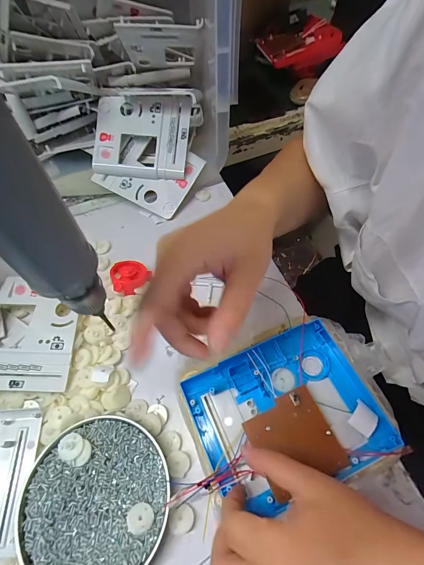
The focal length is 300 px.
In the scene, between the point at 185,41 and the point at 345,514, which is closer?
the point at 345,514

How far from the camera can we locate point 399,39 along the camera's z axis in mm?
213

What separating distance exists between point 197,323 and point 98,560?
229 mm

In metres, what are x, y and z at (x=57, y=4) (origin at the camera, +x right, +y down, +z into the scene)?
(-0.226, -0.407, 0.439)

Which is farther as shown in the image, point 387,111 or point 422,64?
point 387,111

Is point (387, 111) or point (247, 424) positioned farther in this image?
point (247, 424)

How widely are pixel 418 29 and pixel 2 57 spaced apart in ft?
1.80

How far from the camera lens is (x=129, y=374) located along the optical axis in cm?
34.4

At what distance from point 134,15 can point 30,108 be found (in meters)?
0.22

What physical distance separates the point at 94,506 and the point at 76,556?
0.04 metres

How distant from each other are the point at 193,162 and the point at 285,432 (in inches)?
15.34

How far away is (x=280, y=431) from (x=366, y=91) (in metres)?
0.29

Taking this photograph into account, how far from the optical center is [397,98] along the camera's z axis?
22.8cm

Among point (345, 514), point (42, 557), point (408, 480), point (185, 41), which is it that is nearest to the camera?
point (345, 514)

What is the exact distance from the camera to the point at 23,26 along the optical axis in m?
0.50

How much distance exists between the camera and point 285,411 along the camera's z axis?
28.5 cm

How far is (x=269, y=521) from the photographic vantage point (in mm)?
196

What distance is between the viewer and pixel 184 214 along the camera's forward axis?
1.578 ft

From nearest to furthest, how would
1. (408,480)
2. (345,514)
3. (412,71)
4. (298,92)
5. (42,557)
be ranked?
(345,514) < (412,71) < (42,557) < (408,480) < (298,92)

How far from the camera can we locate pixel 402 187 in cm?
25.1

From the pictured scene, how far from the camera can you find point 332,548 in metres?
0.18

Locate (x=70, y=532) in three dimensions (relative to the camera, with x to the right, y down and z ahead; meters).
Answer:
(-0.127, 0.225, 0.269)

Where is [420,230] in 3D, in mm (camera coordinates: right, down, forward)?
(173, -43, 249)
